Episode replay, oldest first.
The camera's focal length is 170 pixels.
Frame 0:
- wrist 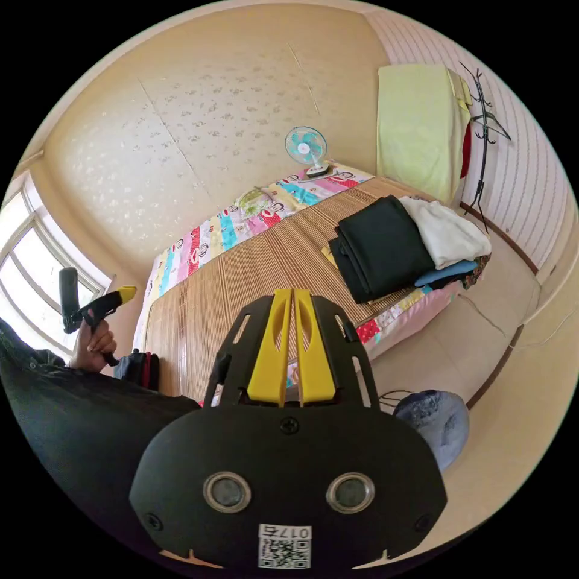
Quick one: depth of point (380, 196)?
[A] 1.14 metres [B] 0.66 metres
B
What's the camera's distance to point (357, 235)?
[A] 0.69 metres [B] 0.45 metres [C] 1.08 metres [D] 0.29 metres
B
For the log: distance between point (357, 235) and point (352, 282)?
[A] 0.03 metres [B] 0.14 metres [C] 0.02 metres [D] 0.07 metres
B
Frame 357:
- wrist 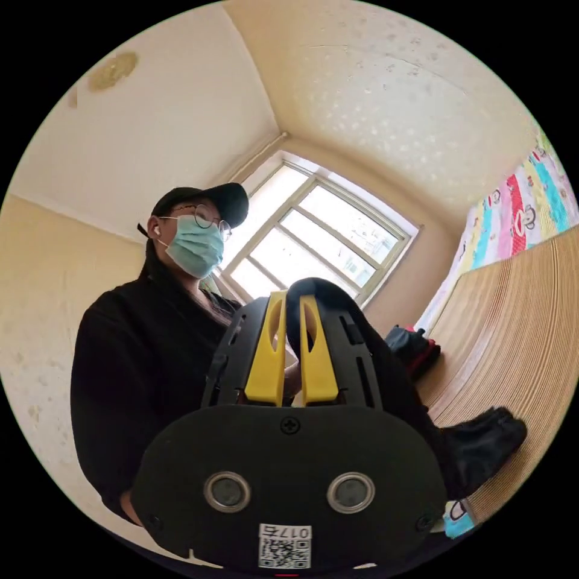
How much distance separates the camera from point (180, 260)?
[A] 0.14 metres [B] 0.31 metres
B
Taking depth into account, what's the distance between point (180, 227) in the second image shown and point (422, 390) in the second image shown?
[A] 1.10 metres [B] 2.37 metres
A
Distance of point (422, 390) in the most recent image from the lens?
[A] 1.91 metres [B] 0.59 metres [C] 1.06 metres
B
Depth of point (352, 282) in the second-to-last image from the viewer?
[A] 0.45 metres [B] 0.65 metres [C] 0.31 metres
A
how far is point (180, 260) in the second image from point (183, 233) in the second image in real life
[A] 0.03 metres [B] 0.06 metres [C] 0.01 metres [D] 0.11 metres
B
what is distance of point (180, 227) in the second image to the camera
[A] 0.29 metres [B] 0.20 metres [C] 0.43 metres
A
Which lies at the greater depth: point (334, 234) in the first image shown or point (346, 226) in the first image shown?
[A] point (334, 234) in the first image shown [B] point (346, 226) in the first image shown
A
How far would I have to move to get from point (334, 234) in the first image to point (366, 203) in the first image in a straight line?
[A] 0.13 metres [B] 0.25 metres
B
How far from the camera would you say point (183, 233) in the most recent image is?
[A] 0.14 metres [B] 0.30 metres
B
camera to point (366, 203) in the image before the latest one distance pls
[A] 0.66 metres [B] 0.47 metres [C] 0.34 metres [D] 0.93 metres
A
